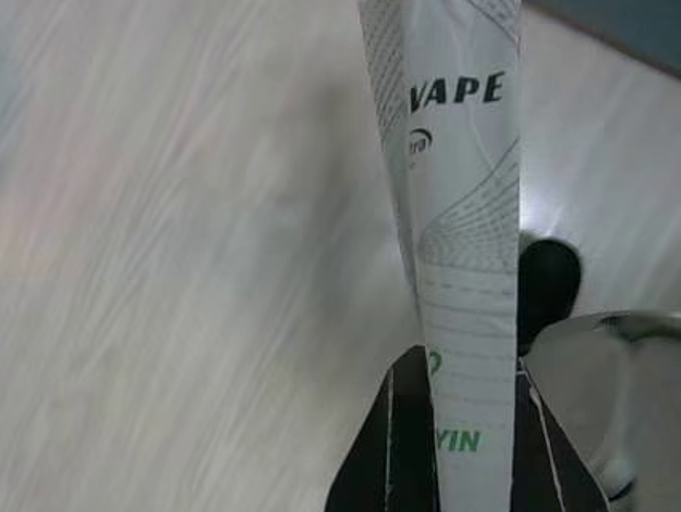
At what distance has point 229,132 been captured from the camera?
647mm

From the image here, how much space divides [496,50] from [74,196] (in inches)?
26.59

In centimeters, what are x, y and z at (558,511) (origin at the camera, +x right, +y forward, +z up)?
(2.3, 6.8, -2.7)

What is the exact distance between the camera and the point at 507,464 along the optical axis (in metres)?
0.069

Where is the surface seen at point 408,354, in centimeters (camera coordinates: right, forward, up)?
(1.0, 9.2, -1.4)

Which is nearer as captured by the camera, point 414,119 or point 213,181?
point 414,119

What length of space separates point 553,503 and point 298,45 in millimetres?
610

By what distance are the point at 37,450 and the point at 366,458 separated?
0.723 m

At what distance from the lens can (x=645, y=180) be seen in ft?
1.885

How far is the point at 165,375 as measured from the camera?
669 millimetres

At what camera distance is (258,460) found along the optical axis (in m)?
0.659

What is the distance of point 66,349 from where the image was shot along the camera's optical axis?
689 mm

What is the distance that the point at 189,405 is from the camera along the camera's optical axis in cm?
66.6

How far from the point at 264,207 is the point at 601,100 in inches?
13.15

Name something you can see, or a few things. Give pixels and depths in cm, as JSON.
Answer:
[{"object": "pale wood-grain floor", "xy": [95, 271], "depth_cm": 68.0}, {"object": "folded paper wrapper", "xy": [450, 159], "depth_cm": 6.9}]

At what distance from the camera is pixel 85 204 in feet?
2.230

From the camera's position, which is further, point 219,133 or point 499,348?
point 219,133

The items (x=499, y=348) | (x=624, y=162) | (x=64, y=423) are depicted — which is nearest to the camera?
(x=499, y=348)
